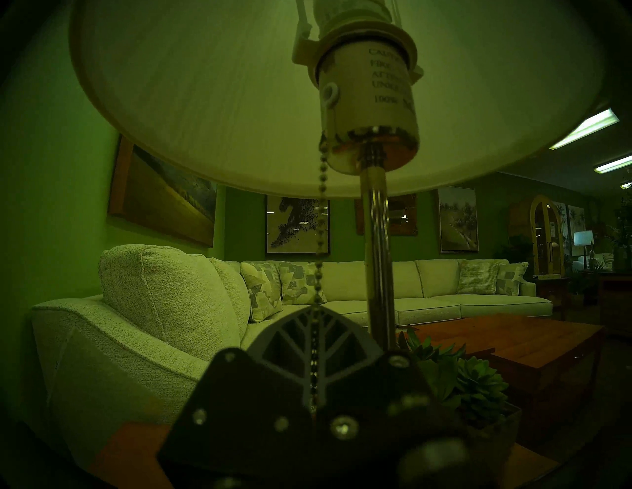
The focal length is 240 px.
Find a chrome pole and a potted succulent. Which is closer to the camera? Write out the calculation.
Chrome pole: pixel (378, 264), depth ≈ 10.5 cm
Potted succulent: pixel (466, 386), depth ≈ 25.0 cm
Comparison: 10.5 < 25.0
Answer: chrome pole
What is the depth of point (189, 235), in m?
1.40
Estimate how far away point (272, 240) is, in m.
2.69
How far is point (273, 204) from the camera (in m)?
2.74
